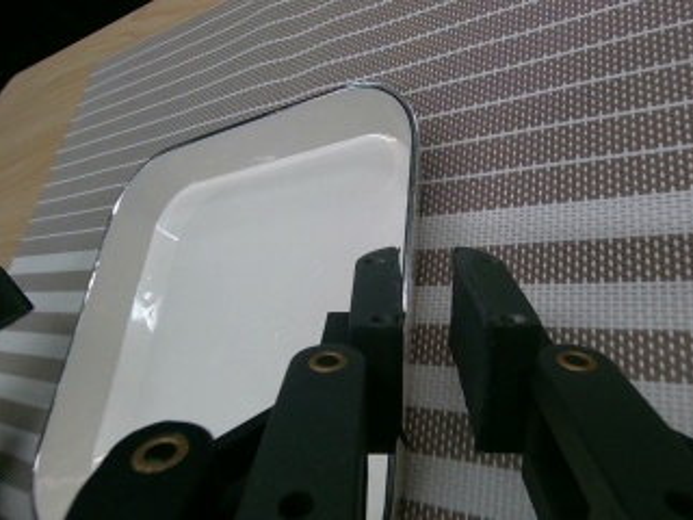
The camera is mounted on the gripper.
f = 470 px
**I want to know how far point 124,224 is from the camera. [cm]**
approximately 21.8 cm

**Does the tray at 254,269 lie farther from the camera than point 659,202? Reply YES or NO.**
YES

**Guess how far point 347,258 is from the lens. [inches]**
approximately 6.2 in

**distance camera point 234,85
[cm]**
approximately 23.8 cm

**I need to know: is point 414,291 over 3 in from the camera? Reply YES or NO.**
YES

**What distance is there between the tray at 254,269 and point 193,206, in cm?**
approximately 5.9 cm

